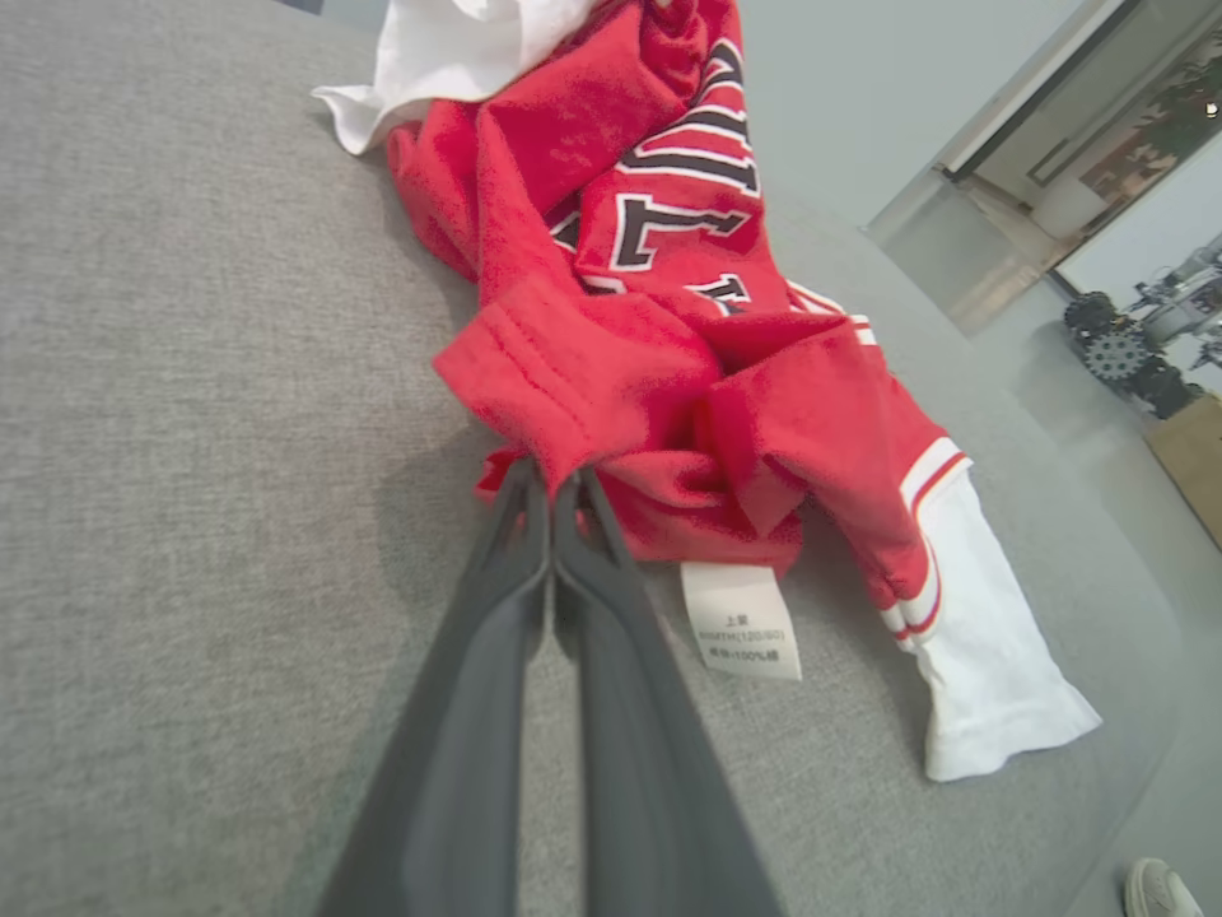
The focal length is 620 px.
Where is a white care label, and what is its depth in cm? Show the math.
Location: (740, 620)
Endpoints: (729, 565), (751, 675)
Size in pixels = sqrt((751 - 729)^2 + (675 - 565)^2) = 112 px
True size: about 2.9 cm
Depth = focal length * true size / size in pixels = 620 * 2.9 / 112 = 16.1 cm
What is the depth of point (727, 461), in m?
0.147
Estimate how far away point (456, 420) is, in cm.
16.6
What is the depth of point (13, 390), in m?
0.117
